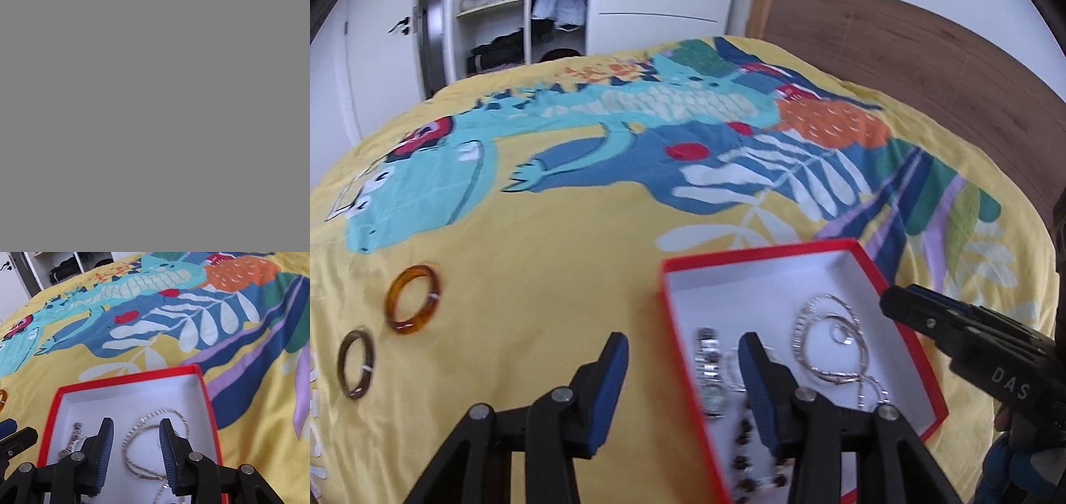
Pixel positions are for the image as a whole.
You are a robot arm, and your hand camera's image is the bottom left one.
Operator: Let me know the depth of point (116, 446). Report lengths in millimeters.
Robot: 202 mm.
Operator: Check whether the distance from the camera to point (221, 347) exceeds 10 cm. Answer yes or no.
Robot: Yes.
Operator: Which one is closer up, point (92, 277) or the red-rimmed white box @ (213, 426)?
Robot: The red-rimmed white box @ (213, 426).
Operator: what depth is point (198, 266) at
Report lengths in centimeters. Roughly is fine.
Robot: 52 cm.
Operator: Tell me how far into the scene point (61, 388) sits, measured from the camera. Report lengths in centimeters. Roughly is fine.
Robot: 24 cm.
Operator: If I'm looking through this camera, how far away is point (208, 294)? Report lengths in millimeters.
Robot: 396 mm.
